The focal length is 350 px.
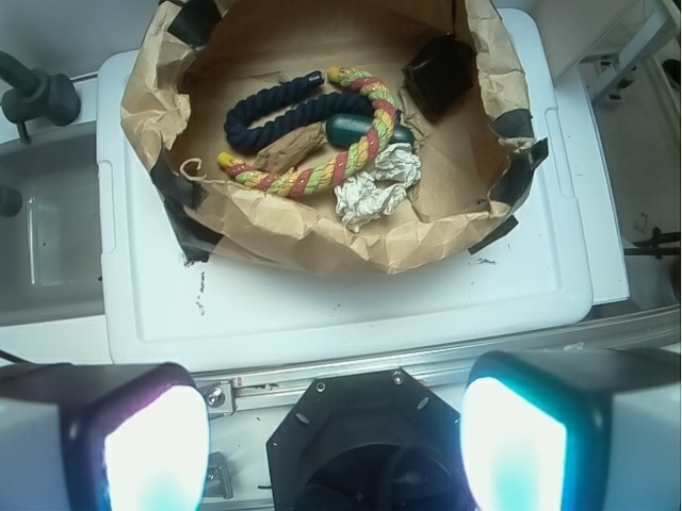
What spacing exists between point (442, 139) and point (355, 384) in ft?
0.703

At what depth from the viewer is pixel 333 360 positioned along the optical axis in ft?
0.925

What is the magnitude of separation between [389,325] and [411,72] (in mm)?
201

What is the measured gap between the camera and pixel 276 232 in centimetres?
17.8

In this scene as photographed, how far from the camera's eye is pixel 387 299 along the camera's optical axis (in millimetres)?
285

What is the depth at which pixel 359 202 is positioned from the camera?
0.876 ft

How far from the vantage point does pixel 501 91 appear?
200mm

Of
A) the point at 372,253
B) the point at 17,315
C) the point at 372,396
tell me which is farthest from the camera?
the point at 17,315

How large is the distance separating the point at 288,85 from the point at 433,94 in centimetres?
11.9

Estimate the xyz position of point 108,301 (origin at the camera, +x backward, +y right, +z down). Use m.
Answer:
(-0.292, -0.184, 0.035)

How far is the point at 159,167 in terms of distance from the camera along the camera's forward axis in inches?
7.04

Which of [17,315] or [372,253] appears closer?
[372,253]

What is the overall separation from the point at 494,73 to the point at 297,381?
0.833 feet

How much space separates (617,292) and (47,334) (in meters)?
0.506

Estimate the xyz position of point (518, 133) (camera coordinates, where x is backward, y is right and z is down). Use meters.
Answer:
(-0.192, 0.109, -0.071)

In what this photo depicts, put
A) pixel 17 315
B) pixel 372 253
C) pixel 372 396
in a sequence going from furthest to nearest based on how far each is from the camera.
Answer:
pixel 17 315 → pixel 372 396 → pixel 372 253

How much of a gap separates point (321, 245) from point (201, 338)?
6.26 inches

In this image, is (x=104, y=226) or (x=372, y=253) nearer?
(x=372, y=253)

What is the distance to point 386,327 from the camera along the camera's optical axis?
283 millimetres

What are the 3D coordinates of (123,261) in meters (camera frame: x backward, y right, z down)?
(-0.293, -0.171, 0.001)

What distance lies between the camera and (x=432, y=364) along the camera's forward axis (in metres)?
0.280

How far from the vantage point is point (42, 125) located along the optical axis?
322 millimetres

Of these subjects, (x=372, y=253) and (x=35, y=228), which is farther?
(x=35, y=228)
